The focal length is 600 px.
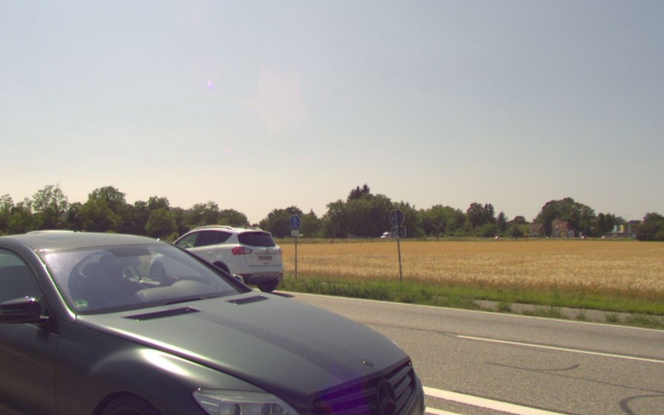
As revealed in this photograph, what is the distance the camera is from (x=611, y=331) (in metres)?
10.3

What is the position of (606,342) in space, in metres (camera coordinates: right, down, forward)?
(3.82, 1.88, 9.19)

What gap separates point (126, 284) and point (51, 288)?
2.49 ft

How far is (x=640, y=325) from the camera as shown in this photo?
1222cm

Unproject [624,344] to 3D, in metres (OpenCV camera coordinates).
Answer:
(3.96, 1.85, 8.95)

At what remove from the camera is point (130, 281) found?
5.10 meters

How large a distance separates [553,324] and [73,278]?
29.1 feet

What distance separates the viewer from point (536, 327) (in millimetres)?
10601

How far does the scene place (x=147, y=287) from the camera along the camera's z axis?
5082 millimetres

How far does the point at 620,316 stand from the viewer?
47.9 ft

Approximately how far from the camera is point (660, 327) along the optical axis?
1186 cm

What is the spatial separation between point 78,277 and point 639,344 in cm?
776

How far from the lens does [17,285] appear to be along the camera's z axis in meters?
5.19

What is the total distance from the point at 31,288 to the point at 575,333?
27.1 ft

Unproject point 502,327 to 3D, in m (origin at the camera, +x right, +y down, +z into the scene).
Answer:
(2.71, 1.92, 10.23)

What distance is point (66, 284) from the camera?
16.2 ft

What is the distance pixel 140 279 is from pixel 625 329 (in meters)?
8.82
